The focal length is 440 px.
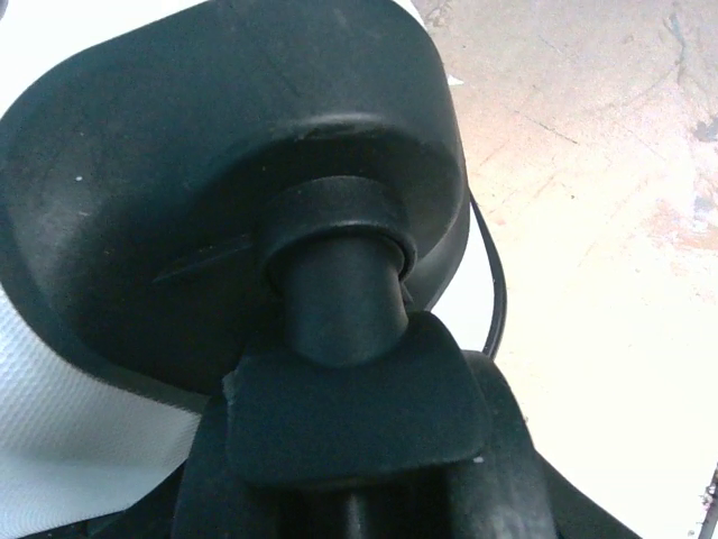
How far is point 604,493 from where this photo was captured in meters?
0.222

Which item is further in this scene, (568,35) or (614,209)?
(568,35)

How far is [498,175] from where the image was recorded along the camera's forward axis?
0.307 m

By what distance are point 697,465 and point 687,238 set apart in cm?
12.7

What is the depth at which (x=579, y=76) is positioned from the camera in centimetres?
32.2

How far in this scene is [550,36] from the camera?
0.343 meters

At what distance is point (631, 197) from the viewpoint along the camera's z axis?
0.278 metres

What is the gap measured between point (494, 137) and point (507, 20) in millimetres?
119

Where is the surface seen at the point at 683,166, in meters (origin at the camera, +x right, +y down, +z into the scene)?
(0.206, -0.066, 0.277)

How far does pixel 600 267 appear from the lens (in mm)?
266

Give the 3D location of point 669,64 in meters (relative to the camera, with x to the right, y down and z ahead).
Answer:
(0.219, -0.146, 0.308)

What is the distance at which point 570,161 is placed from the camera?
298mm

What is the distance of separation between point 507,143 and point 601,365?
16.4cm

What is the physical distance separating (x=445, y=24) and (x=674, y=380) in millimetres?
321

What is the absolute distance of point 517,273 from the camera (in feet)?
0.909

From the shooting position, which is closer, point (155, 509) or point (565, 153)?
point (155, 509)

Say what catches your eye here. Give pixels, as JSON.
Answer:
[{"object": "black caster wheel mount", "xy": [337, 303]}]

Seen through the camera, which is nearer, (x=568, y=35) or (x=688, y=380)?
(x=688, y=380)
